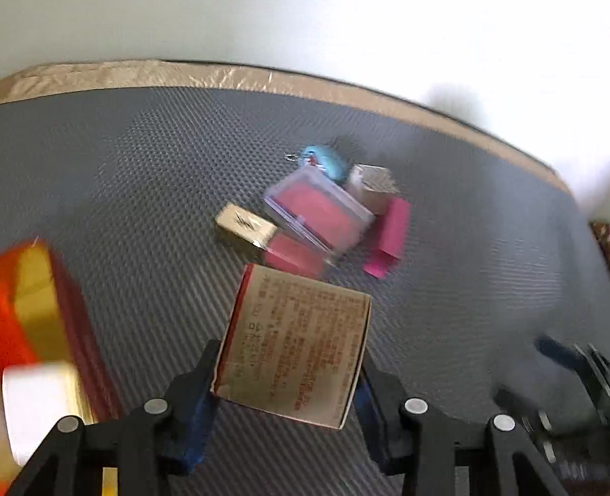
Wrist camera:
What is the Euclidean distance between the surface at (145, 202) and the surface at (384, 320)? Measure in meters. around 0.189 meters
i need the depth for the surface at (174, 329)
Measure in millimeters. around 162 millimeters
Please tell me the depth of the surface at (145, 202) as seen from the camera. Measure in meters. around 0.203 meters
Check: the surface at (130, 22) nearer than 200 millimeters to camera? no
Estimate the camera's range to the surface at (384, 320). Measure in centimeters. around 19.8 centimeters
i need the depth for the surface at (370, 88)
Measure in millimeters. around 405 millimeters
